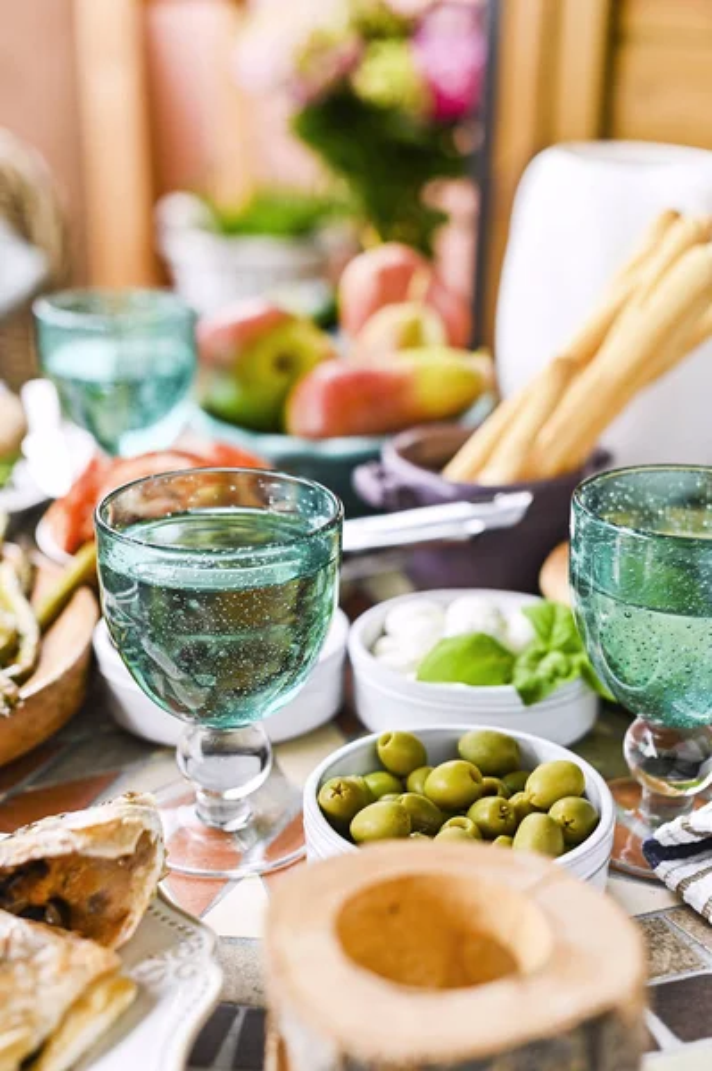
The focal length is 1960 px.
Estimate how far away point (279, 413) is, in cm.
107.5
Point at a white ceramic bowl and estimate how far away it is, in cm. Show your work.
Position in the image: (443, 750)
Opposite edges: (307, 782), (614, 814)
Apparent span = sqrt((614 - 307)^2 + (814 - 782)^2) = 309 px
Real span: about 10.3 cm
Distance = focal length * real span / apparent span = 1960 * 10.3 / 309 = 65.3 cm
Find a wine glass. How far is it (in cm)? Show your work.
Position in the image: (220, 641)
Opposite edges: (213, 470), (234, 877)
Apparent span = sqrt((234 - 213)^2 + (877 - 470)^2) = 408 px
Real span: about 13.7 cm
Distance = focal length * real span / apparent span = 1960 * 13.7 / 408 = 65.8 cm
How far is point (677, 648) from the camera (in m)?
0.664
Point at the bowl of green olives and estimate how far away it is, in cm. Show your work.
Position in the image: (461, 797)
Opposite edges: (307, 786), (611, 807)
Apparent span = sqrt((611 - 307)^2 + (807 - 786)^2) = 305 px
Real span: about 10.2 cm
Distance = focal length * real span / apparent span = 1960 * 10.2 / 305 = 65.5 cm
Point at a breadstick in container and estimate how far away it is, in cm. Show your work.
Position in the image: (571, 352)
Opposite edges: (457, 481), (678, 216)
Apparent span = sqrt((678 - 457)^2 + (481 - 216)^2) = 345 px
Real span: about 15.5 cm
Distance = focal length * real span / apparent span = 1960 * 15.5 / 345 = 88.1 cm
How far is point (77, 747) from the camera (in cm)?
76.6
